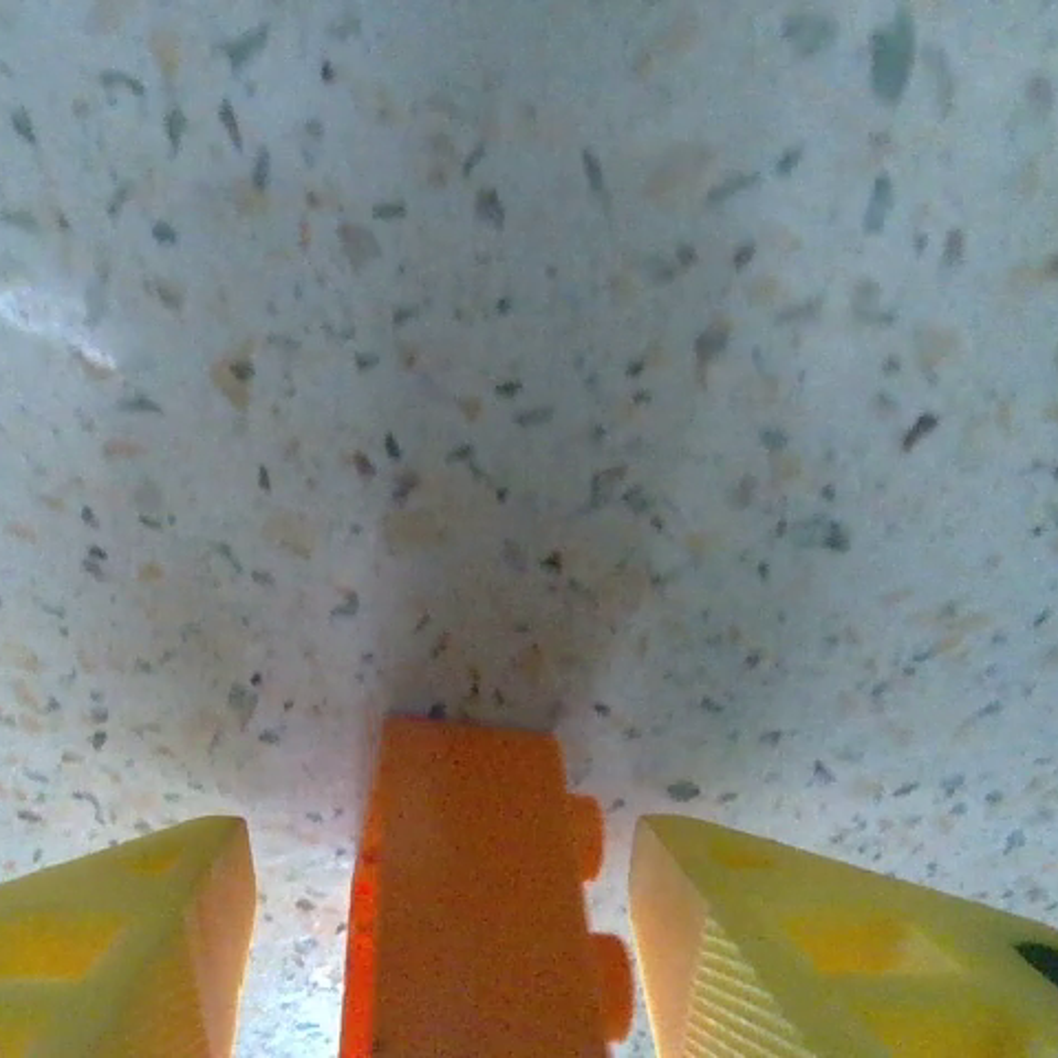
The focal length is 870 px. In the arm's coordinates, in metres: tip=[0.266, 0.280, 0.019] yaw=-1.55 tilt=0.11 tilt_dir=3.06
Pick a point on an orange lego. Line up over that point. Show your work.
Orange lego: at (477, 959)
Spot straight below the gripper: (441, 795)
Gap right in the image ≈ 0.003 m
Gap up in the image ≈ 0.013 m, ignoring height (the point only appears below the landing spot because of the viewpoint)
Image right, in the arm's axes = (cos(yaw), sin(yaw)) = (cos(-1.55), sin(-1.55)) = (0.021, -1.000)
Image up, in the arm's axes = (-sin(yaw), cos(yaw)) = (1.000, 0.021)
Move = gap right · image right + gap up · image up = 0.003 · (0.021, -1.000) + 0.013 · (1.000, 0.021) = (0.013, -0.003) m
Target = tip + move = (0.266, 0.280) + (0.013, -0.003) = (0.279, 0.277) m
Length of the move = √(0.013² + (-0.003)²) = 0.013 m
Lined up before moving (within 0.02 m)? 0.013 < 0.02, so yes
